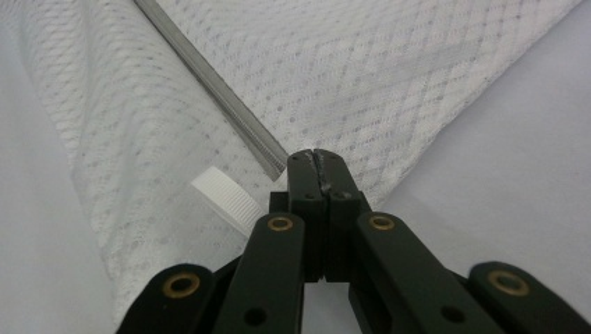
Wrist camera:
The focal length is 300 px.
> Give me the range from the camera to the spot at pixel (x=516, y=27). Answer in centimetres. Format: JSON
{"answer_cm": 12.5}
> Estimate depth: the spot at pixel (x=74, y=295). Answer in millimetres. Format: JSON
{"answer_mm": 111}
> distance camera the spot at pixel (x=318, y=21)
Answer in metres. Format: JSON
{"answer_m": 0.145}
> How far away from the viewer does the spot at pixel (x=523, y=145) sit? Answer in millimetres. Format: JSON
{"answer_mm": 105}
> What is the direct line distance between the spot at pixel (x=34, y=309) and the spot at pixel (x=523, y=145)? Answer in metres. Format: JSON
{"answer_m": 0.187}
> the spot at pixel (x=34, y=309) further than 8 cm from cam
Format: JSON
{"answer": true}
